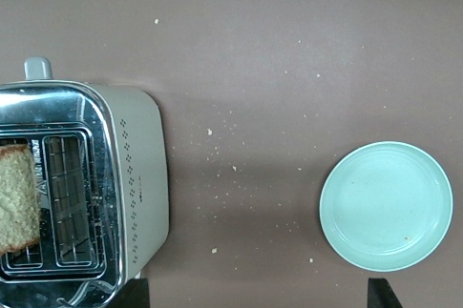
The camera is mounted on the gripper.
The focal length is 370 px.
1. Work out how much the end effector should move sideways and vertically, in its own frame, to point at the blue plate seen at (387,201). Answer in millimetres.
168 millimetres right, 57 millimetres down
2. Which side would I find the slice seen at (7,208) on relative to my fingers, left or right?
left
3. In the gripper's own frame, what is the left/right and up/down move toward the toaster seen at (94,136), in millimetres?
180 millimetres left, 53 millimetres up
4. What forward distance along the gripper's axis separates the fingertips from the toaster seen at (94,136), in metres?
0.212 metres
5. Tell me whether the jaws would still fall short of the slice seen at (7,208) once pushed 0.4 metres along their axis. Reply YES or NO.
NO
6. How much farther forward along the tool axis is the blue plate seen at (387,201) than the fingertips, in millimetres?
396 millimetres
